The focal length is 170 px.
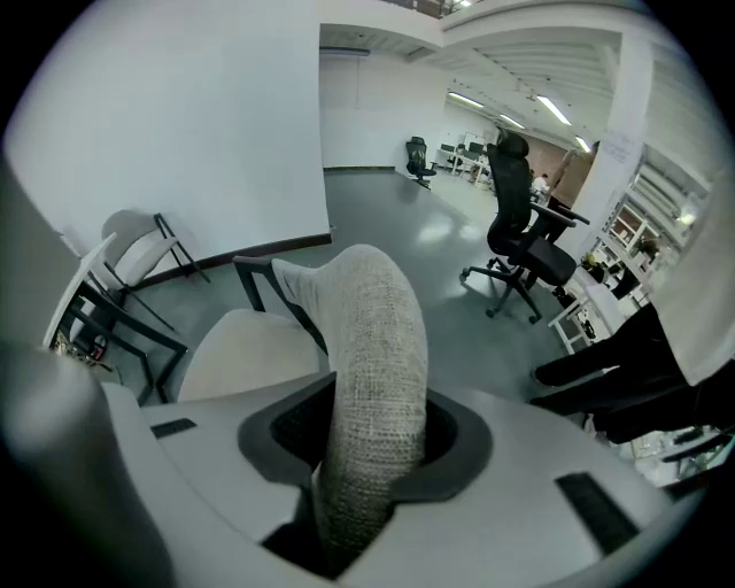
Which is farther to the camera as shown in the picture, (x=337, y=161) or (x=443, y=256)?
(x=337, y=161)

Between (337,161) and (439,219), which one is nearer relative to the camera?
(439,219)

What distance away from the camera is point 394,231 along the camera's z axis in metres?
1.642

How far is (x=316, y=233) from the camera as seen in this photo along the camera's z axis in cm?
135.8

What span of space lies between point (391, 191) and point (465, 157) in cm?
426.4

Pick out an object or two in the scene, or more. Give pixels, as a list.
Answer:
- woven backrest (368,334)

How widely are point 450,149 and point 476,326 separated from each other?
6.868 metres

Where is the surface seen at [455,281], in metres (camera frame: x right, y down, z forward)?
(0.660, -0.071, 1.228)

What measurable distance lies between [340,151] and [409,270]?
3.283 meters

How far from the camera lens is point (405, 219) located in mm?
1833

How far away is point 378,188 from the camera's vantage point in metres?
2.526

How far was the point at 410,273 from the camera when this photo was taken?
1.256 metres

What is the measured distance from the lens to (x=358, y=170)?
11.211 feet

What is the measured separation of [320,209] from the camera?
1.217 meters

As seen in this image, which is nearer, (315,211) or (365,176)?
(315,211)

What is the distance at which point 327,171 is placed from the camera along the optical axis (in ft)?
10.746

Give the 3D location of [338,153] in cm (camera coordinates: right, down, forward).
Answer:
(-59.7, -281.0, 296.9)

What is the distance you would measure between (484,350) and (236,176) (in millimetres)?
1867
